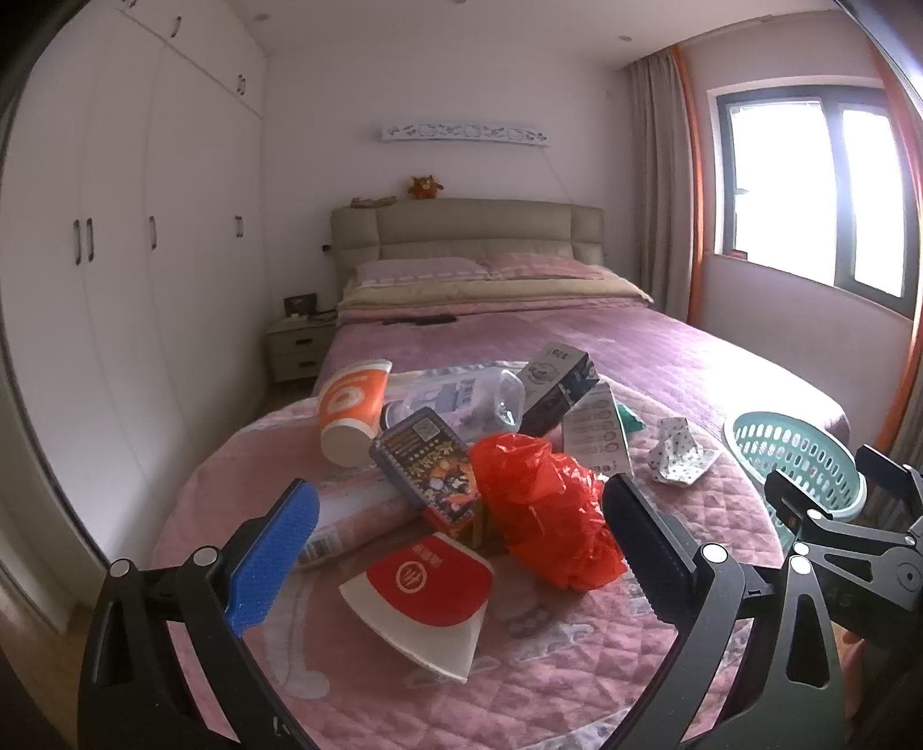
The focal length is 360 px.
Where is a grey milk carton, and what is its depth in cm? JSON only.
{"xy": [559, 376], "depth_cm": 30.8}
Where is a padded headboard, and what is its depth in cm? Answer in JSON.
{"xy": [466, 227], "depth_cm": 217.0}
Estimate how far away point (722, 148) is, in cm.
156.1
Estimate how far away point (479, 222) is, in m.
2.178
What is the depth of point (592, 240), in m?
2.368
